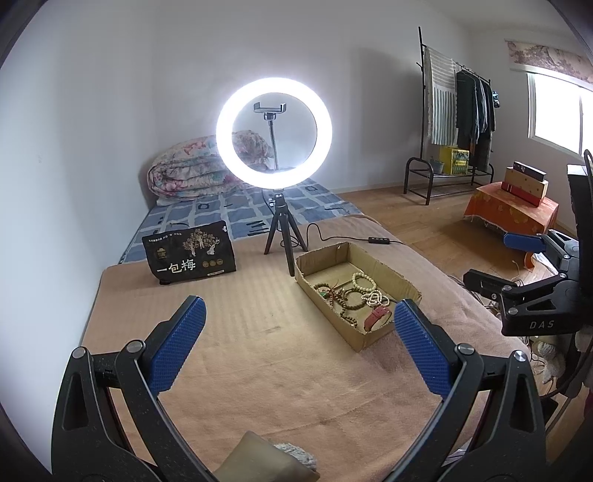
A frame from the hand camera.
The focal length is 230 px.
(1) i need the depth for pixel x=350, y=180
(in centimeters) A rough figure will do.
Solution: ~207 cm
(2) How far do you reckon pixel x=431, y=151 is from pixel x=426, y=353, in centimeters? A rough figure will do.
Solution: ~235 cm
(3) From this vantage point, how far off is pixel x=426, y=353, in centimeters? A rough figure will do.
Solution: ~8 cm
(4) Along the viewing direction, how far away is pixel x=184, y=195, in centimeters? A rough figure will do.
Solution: ~115 cm
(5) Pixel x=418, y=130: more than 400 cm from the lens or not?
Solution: no
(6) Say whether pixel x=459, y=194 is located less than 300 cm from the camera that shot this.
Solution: yes
